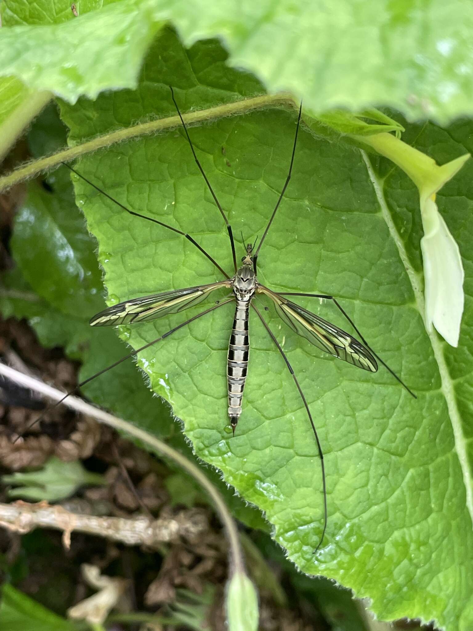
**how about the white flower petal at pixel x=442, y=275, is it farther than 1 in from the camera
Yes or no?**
Yes

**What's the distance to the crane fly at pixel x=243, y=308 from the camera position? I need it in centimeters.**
Roughly 10.0 cm

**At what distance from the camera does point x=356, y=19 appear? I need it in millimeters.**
Roughly 69 mm

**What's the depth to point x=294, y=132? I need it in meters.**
Roughly 0.098 m

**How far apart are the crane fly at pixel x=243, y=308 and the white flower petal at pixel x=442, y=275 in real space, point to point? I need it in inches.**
Roughly 1.1 in

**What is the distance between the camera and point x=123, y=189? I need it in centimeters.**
Roughly 9.7 cm

